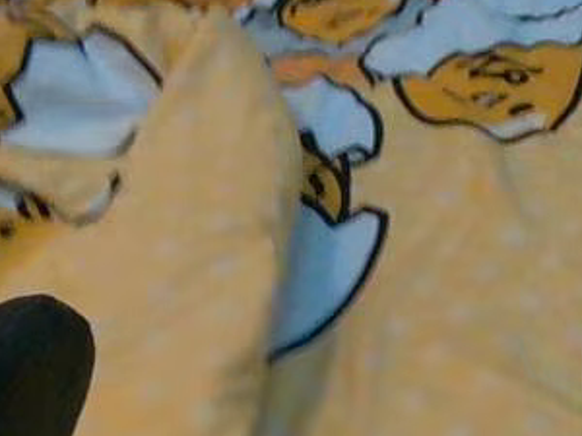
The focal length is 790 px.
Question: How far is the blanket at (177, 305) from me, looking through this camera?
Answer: 12.7 in

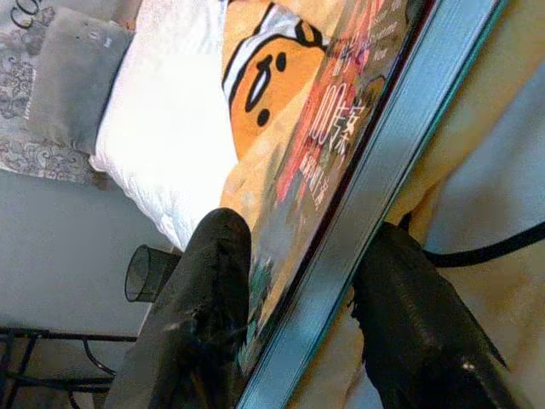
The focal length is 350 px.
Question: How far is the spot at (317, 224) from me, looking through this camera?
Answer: 3.3 in

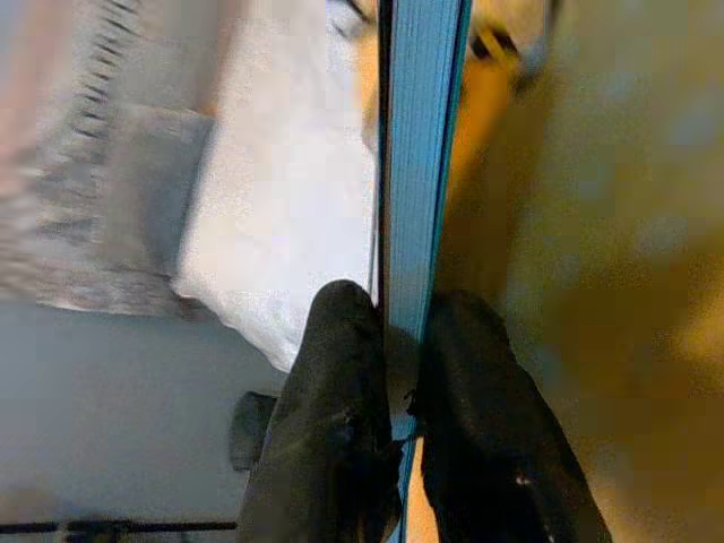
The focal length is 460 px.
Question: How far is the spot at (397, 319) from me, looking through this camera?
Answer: 3.1 in

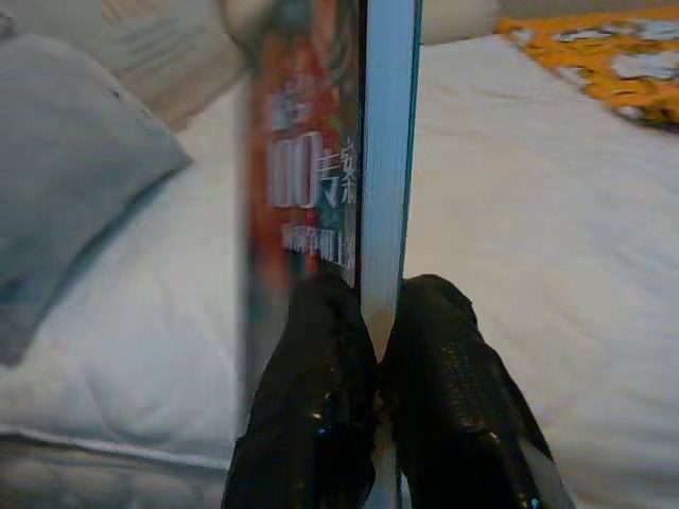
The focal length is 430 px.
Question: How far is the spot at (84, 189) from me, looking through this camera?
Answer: 17.5 in

